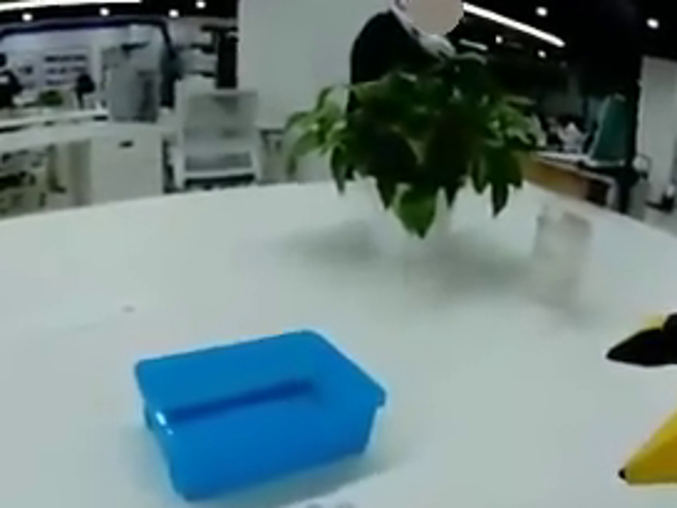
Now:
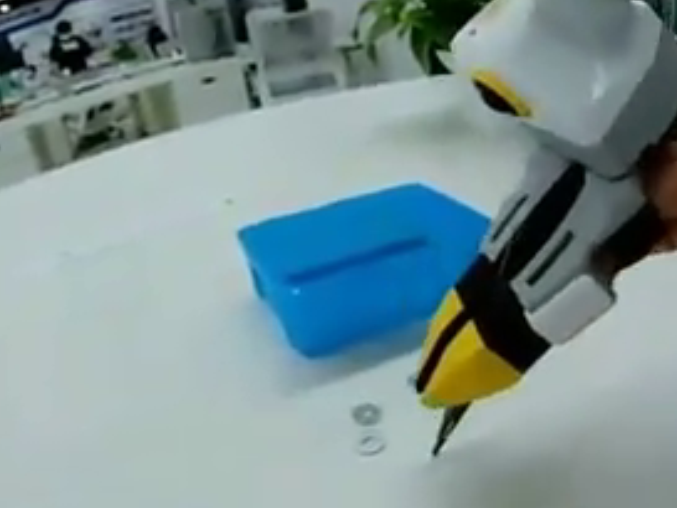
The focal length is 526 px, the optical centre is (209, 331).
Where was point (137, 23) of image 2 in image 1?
[69, 68]
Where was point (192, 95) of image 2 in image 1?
[108, 156]
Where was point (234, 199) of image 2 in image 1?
[134, 306]
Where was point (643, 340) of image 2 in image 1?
[506, 506]
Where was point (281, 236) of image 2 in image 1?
[174, 374]
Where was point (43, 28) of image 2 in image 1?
out of view
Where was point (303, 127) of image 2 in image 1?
[211, 225]
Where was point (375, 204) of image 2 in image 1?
[269, 348]
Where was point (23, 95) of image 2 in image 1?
out of view
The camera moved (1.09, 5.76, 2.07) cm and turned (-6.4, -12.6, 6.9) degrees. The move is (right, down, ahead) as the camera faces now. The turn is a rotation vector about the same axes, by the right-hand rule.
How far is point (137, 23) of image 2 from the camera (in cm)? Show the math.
Match in image 1: (69, 68)
Lens distortion: too large to triangulate
Estimated depth ≈ 474.3 cm
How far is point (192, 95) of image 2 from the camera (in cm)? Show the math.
Match in image 1: (108, 156)
Lens distortion: too large to triangulate
Estimated depth ≈ 255.8 cm
